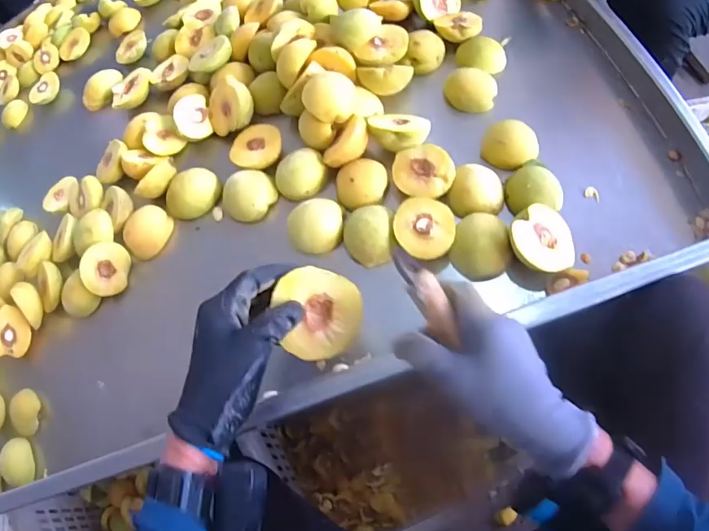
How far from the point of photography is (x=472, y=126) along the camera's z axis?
60.5 centimetres

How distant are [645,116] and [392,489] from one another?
1.983 ft

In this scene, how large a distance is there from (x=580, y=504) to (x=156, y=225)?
53.6cm

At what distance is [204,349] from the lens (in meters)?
0.37

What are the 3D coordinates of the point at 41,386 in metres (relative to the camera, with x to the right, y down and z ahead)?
(-0.423, 0.138, 0.563)

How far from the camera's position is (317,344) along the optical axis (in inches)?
16.29

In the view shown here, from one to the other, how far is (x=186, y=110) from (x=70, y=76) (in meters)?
0.41

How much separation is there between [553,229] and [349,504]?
1.522ft

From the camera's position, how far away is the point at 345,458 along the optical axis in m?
0.67

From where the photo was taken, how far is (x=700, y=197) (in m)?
0.49

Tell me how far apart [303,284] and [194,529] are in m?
0.21

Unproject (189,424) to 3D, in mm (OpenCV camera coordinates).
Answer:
(-126, 114, 349)

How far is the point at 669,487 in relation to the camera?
272 millimetres

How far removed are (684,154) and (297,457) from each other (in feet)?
2.18

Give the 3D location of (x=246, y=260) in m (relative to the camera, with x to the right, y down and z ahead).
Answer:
(-0.125, -0.008, 0.576)

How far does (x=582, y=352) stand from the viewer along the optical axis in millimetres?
418

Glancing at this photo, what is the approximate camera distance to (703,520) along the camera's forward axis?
24.0 cm

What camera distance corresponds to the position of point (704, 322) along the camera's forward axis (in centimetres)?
36.1
